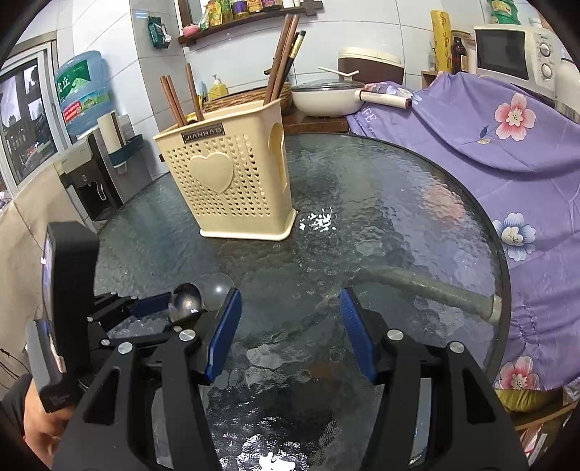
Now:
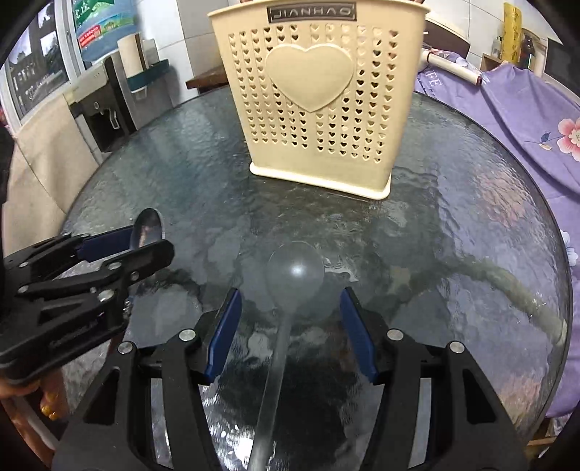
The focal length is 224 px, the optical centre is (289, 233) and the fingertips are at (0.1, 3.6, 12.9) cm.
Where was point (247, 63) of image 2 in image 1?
[180, 168]
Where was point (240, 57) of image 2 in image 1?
[176, 164]
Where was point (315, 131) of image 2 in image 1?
[227, 204]
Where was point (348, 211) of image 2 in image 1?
[259, 251]
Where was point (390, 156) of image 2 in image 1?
[275, 209]
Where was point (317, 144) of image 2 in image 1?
[231, 211]
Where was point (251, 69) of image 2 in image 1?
[183, 171]
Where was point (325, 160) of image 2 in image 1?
[239, 220]
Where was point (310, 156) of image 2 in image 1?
[230, 220]
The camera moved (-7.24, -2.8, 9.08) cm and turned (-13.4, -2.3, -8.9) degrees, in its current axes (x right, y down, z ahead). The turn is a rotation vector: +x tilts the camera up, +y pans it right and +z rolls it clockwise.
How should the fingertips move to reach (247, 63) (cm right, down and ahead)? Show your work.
In image 1: (180, 168)
Lens distortion: too large to triangulate
Depth by eye ~ 12.1 cm
Right of the camera ~ -2.9 cm
Down from the camera ~ -11.9 cm
Offset = (right, down, depth) - fingertips = (-2.9, -11.9, 12.1) - (0.1, 3.6, 12.9) = (-3.0, -15.5, -0.8) cm
Would closing now pinch that exact spot? no
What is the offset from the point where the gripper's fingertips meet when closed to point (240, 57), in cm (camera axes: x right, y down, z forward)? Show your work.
In image 1: (176, 164)
Lens distortion: too large to triangulate
Depth by eye ~ 11.7 cm
Right of the camera ~ -3.4 cm
Down from the camera ~ -12.4 cm
Offset = (right, down, depth) - fingertips = (-3.4, -12.4, 11.7) - (0.1, 3.6, 12.9) = (-3.5, -16.0, -1.2) cm
Would closing now pinch that exact spot? no
